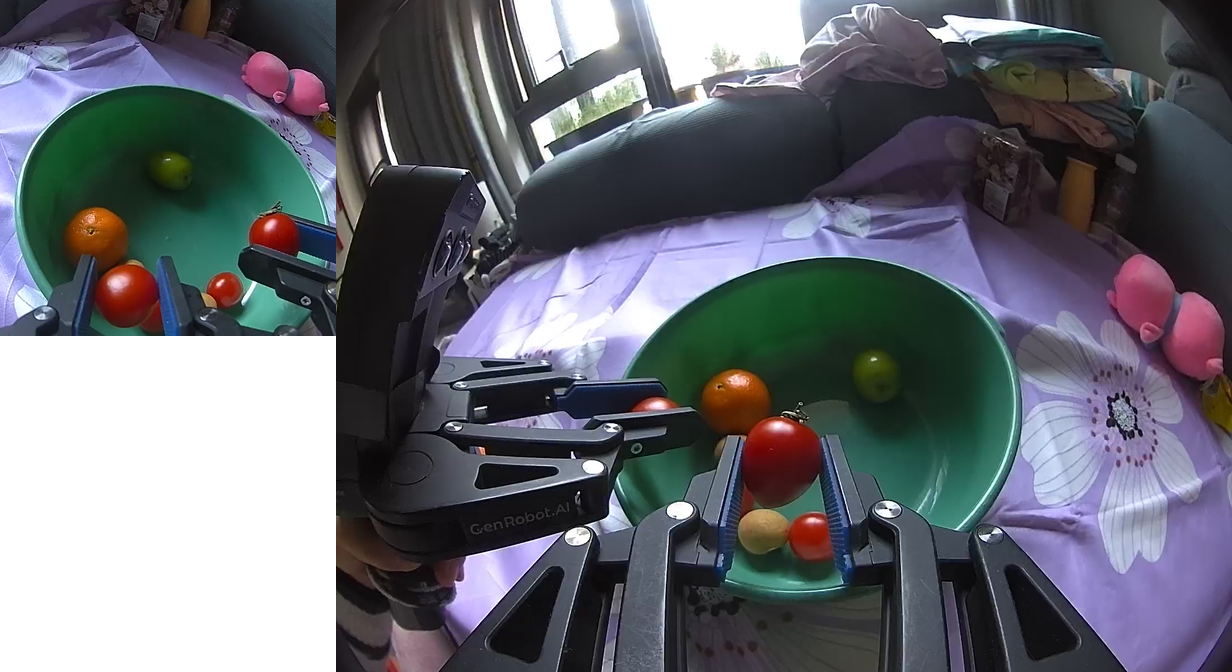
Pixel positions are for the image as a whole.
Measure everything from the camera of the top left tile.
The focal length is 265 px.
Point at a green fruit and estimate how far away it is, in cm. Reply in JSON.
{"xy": [170, 170], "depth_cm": 22.2}
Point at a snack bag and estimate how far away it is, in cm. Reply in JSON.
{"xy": [152, 6], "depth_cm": 39.9}
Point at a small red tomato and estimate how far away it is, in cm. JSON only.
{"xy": [224, 288], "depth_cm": 17.0}
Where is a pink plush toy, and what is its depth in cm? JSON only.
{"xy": [286, 83], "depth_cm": 38.5}
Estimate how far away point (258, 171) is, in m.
0.211
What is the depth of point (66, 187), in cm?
19.2
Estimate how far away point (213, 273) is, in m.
0.198
